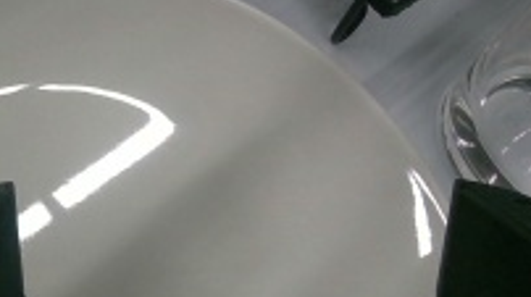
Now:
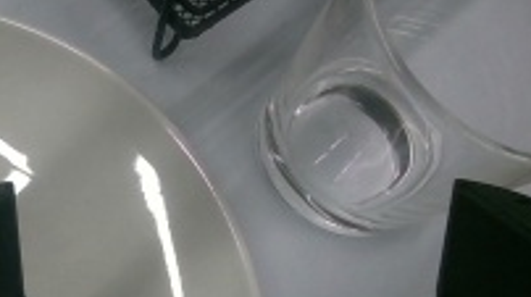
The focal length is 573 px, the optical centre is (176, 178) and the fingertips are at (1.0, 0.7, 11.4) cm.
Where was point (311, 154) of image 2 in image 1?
[499, 144]
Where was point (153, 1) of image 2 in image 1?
out of view
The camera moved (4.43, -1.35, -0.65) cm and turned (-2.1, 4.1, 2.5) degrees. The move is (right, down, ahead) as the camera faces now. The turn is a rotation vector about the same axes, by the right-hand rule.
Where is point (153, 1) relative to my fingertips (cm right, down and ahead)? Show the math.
In image 1: out of view, so can't triangulate
Depth ~ 17.6 cm
Right of the camera = (x - centre x) * depth / focal length = (153 - 176) * 17.6 / 573 = -0.7 cm
Down from the camera = (y - centre y) * depth / focal length = (1 - 178) * 17.6 / 573 = -5.4 cm
From the fingertips = (right, down, depth) - fingertips = (-0.7, -5.4, 17.6) - (1.0, 0.7, 11.4) = (-1.7, -6.1, 6.2) cm
If I closed now, would that point be between the fingertips? no
